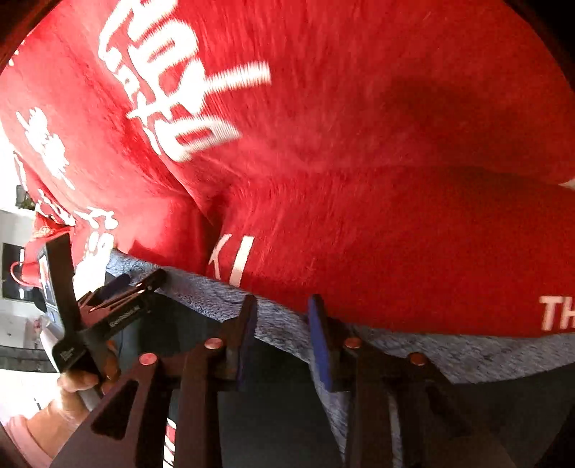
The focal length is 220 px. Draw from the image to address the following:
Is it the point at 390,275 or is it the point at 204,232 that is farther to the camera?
the point at 204,232

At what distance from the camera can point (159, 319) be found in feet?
0.744

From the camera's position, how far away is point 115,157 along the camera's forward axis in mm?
186

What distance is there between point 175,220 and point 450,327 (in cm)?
32.9

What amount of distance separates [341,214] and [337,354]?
0.376ft

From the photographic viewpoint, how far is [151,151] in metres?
0.182

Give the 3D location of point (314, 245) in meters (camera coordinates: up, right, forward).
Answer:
(0.000, 0.026, 0.173)

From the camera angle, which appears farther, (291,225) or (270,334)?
(291,225)

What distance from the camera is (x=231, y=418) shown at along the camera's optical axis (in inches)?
6.07

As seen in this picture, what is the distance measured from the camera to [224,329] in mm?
90

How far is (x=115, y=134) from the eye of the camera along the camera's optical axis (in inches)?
6.33

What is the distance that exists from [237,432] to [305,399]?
0.088 metres

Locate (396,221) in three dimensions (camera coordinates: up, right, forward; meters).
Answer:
(0.017, 0.080, 0.141)

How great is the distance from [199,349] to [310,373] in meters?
0.090

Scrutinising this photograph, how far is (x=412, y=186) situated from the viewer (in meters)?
0.134

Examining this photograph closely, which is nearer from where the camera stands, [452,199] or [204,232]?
[452,199]

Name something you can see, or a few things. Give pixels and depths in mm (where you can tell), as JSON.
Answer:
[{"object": "pink sleeve", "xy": [22, 439]}, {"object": "waistband", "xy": [467, 353]}, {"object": "red blanket", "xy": [395, 180], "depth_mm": 140}]

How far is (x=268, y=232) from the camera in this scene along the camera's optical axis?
0.201 metres
